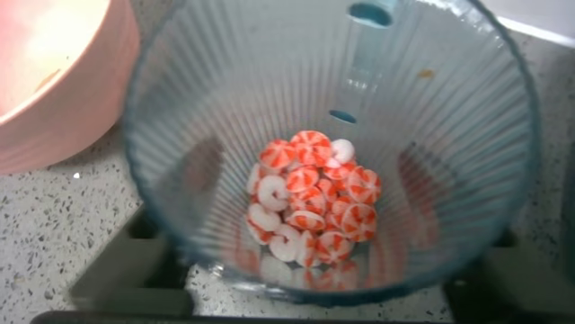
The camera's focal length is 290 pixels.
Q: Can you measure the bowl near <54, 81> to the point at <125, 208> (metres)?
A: Around 0.078 metres
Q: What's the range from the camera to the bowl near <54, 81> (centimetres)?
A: Around 11.0 centimetres
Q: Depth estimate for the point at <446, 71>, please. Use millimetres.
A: Around 108 millimetres
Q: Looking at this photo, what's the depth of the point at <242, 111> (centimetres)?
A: Around 13.0 centimetres
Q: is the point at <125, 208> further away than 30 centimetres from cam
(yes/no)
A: No
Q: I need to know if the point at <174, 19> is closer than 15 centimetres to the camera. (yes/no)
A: Yes
